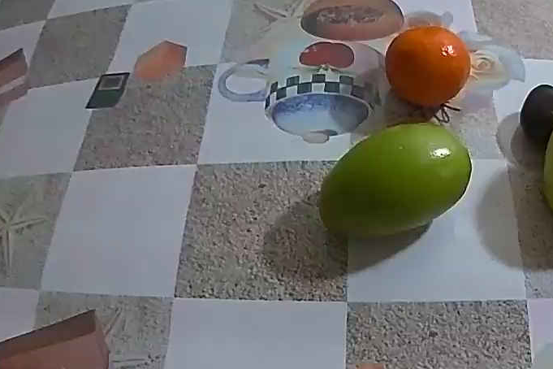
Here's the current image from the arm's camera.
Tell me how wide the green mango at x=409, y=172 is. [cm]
3.6 centimetres
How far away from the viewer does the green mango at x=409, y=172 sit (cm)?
16.4 centimetres
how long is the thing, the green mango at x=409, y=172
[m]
0.055 metres
